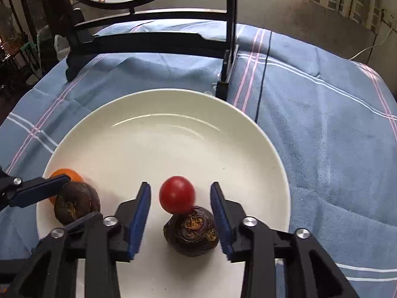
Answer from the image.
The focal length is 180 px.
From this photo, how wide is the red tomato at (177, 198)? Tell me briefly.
About 1.1 inches, judging by the image.
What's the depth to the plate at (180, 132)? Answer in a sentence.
I'd estimate 8.4 inches.
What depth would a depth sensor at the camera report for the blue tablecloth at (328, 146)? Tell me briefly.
7.3 inches or so.
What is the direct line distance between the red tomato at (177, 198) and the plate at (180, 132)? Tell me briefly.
approx 3.9 inches
